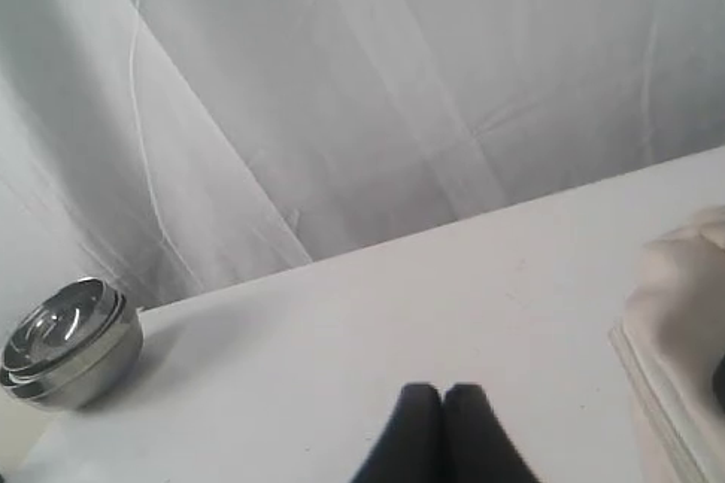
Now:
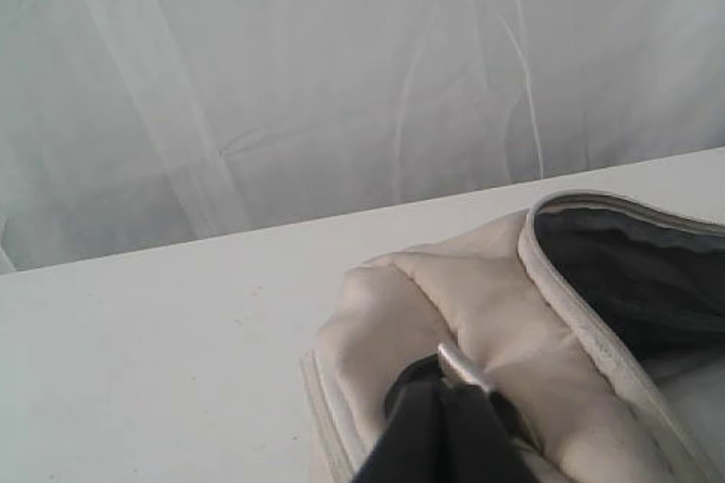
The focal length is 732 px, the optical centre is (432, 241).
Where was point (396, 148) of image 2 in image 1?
[645, 105]
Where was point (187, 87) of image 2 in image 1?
[437, 76]
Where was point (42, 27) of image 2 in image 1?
[312, 42]
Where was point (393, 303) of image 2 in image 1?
[708, 278]
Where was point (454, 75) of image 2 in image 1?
[705, 19]
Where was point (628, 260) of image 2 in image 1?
out of view
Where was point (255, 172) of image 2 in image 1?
[505, 148]
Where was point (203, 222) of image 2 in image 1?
[461, 202]
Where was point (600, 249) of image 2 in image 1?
out of view
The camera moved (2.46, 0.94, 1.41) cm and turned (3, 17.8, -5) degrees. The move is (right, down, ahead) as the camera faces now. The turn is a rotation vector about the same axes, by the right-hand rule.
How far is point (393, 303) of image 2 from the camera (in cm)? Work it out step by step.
In image 1: (708, 278)
Lens distortion: small
Without the rotation = (708, 278) rotated by (-3, -17.8, 5) degrees = (464, 326)
Shift in x = 464 - 393 = 71 px
Pixels from centre = 464 - 432 = 32 px
Depth = (focal length · move right - pixels from centre · move ahead) / shift = (732 · 2.46 - 32 · 1.41) / 71 = (1800.72 - 45.12) / 71 = 1755.6 / 71 = 24.7 cm
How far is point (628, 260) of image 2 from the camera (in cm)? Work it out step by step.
In image 1: out of view, so can't triangulate
Estimated depth ≈ 31.8 cm
